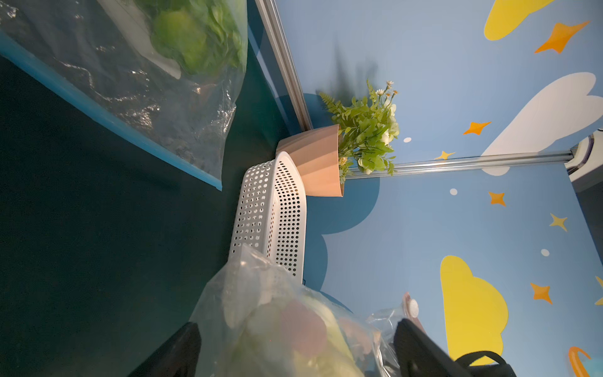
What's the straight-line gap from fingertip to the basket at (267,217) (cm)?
around 25.2 cm
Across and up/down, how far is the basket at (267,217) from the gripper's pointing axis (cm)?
left by 4.9 cm; down by 8.3 cm
